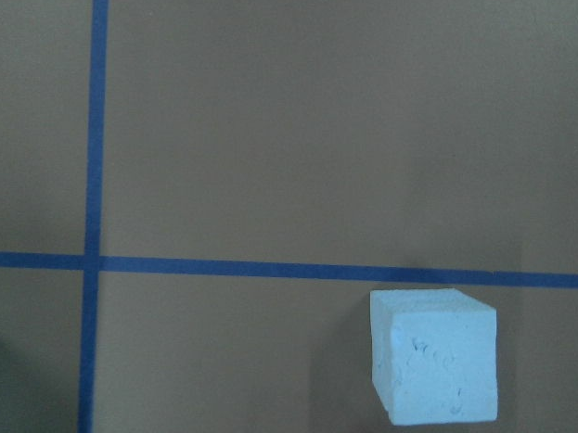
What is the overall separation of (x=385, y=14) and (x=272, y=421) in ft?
0.924

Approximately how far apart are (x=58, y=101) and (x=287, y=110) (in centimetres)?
14.7

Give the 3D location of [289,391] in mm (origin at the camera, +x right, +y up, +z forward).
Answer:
(0, -118, 290)

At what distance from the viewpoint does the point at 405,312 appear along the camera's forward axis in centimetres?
23.3

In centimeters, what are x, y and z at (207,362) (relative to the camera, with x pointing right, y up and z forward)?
(-5.5, -9.8, 28.8)

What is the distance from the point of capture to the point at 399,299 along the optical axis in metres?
0.265

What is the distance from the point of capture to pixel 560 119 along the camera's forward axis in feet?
0.949

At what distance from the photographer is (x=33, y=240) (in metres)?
0.282

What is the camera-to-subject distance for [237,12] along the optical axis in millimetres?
280

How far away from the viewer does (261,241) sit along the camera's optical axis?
28.6 cm

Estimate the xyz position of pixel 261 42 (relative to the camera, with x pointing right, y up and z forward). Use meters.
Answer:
(-0.018, 0.114, 0.281)

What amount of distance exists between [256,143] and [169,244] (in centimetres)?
8.8

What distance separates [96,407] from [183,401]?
5.7cm

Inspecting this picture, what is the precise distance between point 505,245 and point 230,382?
20.8 centimetres

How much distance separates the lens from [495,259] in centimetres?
29.2

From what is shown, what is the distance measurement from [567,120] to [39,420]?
408mm

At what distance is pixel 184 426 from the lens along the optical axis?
288 mm

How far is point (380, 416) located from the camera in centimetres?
29.2
